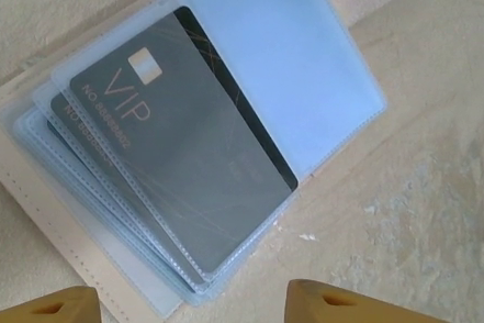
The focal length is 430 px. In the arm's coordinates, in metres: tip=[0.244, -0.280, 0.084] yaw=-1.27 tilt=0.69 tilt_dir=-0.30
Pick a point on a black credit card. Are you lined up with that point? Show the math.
Black credit card: at (190, 158)
Where the gripper would land if lowered straight down: (111, 255)
Gap right in the picture ≈ 0.028 m
Gap up in the picture ≈ 0.035 m
Picture right, in the arm's axes = (cos(yaw), sin(yaw)) = (cos(-1.27), sin(-1.27)) = (0.296, -0.955)
Picture up, in the arm's axes = (-sin(yaw), cos(yaw)) = (0.955, 0.296)
Move = gap right × picture right + gap up × picture up = 0.028 × (0.296, -0.955) + 0.035 × (0.955, 0.296) = (0.042, -0.016) m
Goal = tip + move = (0.244, -0.280) + (0.042, -0.016) = (0.286, -0.296) m
Length of the move = √(0.042² + (-0.016)²) = 0.045 m
Lined up (within 0.02 m)? 0.045 ≥ 0.02, so no
